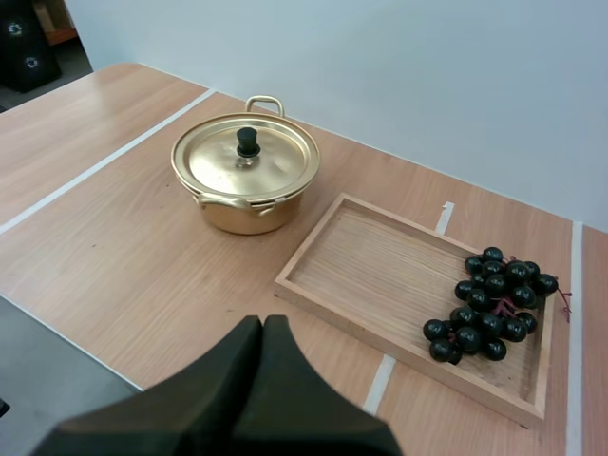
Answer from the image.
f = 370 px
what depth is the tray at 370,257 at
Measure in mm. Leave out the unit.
419
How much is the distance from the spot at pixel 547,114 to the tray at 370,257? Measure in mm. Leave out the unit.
271
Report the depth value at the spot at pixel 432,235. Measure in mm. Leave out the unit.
429
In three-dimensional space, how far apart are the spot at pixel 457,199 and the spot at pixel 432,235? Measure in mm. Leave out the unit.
112
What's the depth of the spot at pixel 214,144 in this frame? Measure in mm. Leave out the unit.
431
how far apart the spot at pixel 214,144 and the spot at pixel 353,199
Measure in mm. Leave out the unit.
180
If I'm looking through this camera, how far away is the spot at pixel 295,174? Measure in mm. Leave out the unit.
413
